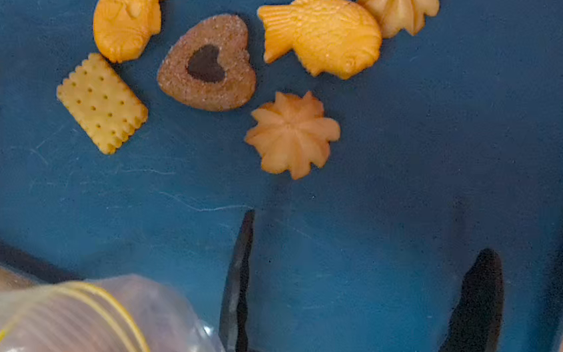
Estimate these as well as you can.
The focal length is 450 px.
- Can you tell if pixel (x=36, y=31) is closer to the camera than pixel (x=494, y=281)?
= nope
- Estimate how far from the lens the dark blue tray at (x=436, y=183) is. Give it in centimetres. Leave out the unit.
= 25.1
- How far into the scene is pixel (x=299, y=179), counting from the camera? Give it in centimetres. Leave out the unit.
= 24.5
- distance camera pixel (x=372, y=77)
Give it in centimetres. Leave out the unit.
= 25.9
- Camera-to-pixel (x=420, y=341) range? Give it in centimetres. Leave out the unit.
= 23.6
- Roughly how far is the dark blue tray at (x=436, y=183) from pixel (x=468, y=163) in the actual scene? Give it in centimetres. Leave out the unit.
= 1.7
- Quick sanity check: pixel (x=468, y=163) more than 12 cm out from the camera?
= yep
